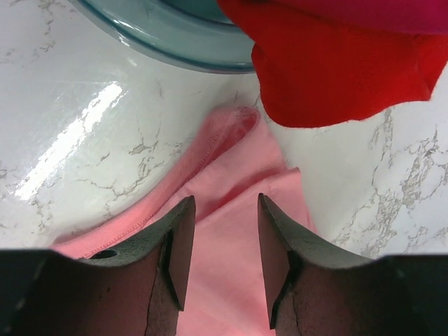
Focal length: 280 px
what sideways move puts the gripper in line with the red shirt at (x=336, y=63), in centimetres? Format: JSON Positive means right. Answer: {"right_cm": 3.6}
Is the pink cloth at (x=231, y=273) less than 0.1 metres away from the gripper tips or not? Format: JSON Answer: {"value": true}
